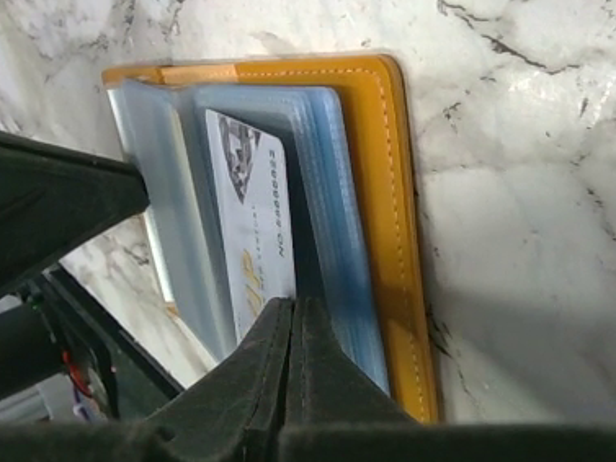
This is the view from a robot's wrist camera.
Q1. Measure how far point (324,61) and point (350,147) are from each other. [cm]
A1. 2.0

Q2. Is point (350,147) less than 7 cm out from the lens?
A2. no

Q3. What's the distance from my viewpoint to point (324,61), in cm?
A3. 14.1

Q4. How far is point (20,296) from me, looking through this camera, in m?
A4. 0.544

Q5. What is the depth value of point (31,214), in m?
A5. 0.224

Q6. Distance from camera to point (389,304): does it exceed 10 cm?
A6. yes

